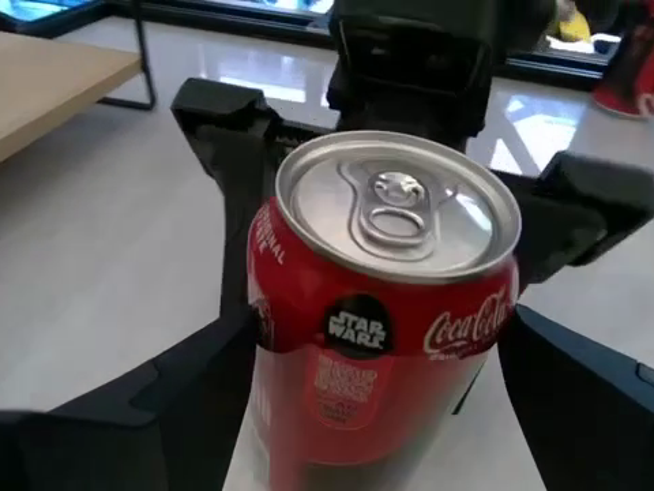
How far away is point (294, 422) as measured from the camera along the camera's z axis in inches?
4.37

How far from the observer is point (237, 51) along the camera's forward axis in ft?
1.72

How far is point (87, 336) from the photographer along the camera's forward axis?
0.21 meters

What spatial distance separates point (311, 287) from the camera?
88 mm

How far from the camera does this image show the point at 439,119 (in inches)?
6.68

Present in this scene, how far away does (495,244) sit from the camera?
0.09 meters

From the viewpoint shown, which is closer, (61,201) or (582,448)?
(582,448)

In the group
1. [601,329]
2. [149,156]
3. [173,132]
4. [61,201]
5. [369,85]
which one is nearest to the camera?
[369,85]

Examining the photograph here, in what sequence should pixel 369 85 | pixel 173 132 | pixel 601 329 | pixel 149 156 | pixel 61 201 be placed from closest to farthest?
pixel 369 85 < pixel 601 329 < pixel 61 201 < pixel 149 156 < pixel 173 132

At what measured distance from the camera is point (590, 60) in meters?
0.53

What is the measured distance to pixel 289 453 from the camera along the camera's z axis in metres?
0.12

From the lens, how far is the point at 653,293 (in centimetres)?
26.7

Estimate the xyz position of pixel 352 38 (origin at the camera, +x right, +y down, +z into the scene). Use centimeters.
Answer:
(0.8, -6.9, 14.7)

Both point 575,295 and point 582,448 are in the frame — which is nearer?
point 582,448

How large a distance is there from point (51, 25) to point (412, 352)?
614 mm

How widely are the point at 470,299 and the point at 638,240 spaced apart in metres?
0.29

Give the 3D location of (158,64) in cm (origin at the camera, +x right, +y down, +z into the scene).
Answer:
(-18.3, -19.6, 47.4)

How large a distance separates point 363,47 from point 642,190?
0.10m

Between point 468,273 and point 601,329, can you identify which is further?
point 601,329

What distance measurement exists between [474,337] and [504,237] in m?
0.02

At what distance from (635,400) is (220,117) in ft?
0.52

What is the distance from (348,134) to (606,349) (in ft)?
0.23

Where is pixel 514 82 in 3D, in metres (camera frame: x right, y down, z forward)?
(0.218, -0.189, 0.518)
